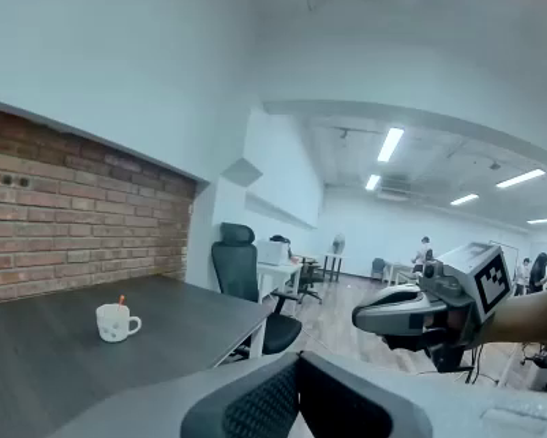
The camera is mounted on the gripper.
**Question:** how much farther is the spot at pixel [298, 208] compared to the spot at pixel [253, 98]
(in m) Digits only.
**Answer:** 2.37

